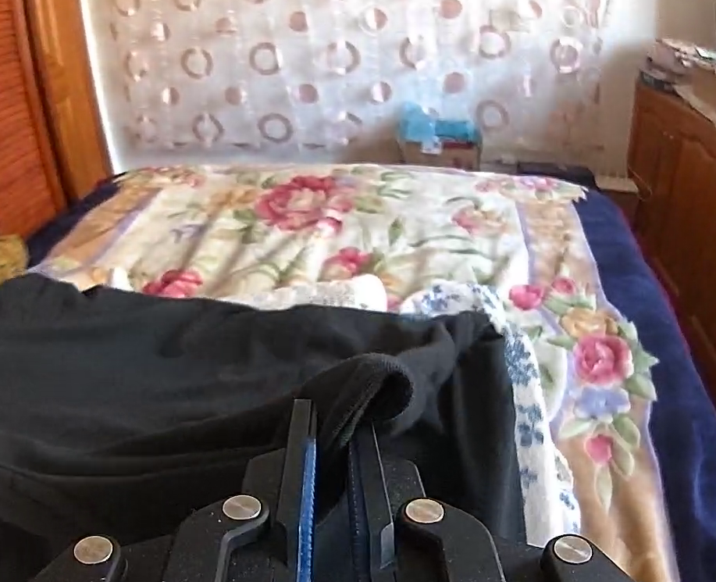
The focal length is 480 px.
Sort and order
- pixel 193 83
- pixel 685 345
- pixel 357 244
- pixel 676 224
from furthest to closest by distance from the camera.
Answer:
pixel 193 83
pixel 676 224
pixel 357 244
pixel 685 345

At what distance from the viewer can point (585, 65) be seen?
164.8cm

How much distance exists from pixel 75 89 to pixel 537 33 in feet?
6.673

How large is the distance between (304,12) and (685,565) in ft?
6.743

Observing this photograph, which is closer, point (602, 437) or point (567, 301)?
point (602, 437)

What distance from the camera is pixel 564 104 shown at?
1.751 metres

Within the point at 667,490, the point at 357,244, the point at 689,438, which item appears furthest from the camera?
the point at 357,244

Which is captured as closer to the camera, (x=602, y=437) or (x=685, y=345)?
(x=602, y=437)

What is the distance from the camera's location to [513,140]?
1885 mm

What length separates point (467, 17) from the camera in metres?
1.655

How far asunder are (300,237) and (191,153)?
1405 mm

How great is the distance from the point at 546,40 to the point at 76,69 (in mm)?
2065

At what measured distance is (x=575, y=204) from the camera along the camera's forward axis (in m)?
1.173

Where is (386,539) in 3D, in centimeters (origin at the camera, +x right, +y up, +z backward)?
(0.6, -4.3, -7.6)

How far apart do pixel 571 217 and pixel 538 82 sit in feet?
3.044

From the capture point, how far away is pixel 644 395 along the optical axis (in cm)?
62.5

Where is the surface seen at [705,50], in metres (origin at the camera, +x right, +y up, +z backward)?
(1.212, 0.819, -1.183)

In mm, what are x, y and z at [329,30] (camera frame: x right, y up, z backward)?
(-102, 1062, -1761)

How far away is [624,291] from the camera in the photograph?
839 mm

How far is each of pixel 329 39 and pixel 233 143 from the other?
658 mm

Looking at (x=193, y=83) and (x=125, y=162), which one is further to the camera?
(x=125, y=162)

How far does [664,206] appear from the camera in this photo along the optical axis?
5.052 ft

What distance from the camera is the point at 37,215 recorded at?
1.156 m
